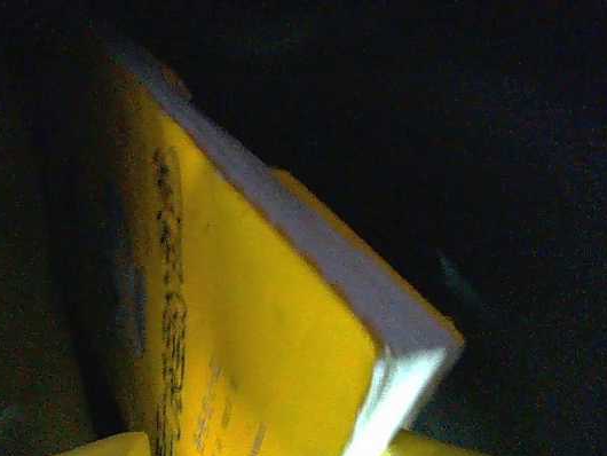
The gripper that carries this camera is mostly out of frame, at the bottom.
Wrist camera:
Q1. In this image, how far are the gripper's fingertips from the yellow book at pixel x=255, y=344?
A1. ~2.6 cm

